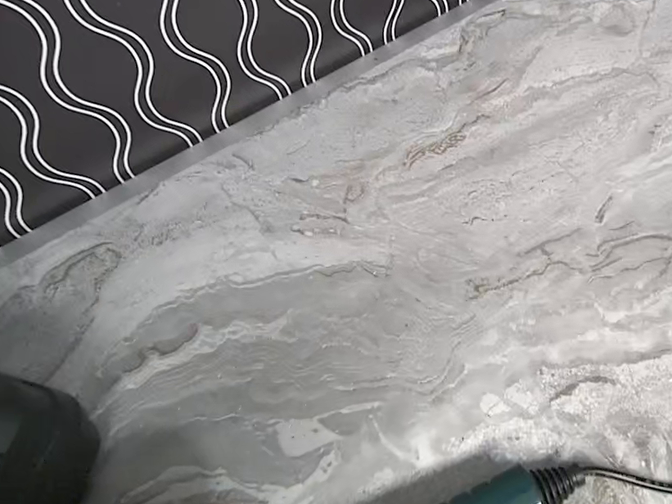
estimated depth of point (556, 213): 35.1 cm.
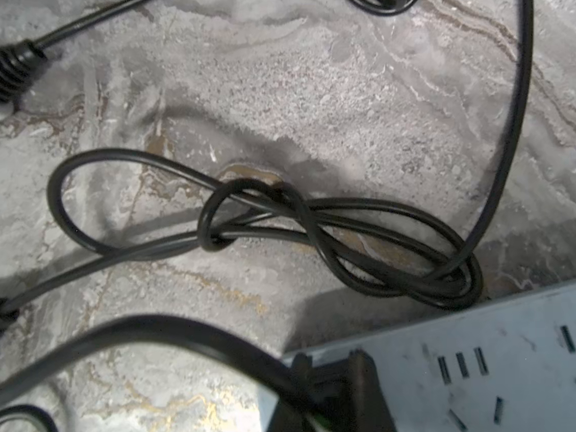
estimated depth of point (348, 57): 15.0 cm.
